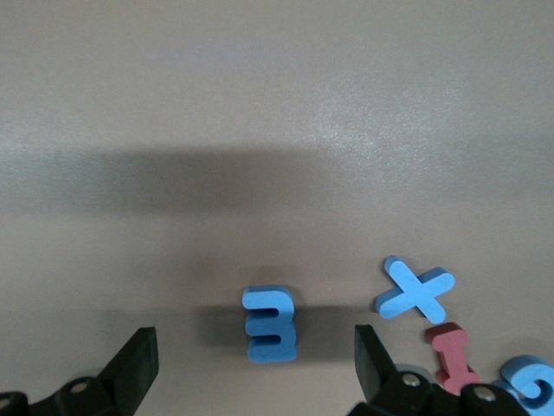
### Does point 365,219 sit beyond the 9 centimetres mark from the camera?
yes

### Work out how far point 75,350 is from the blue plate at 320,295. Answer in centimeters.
I don't see any blue plate in this image.

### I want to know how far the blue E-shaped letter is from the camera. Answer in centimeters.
That's 15.7 centimetres.

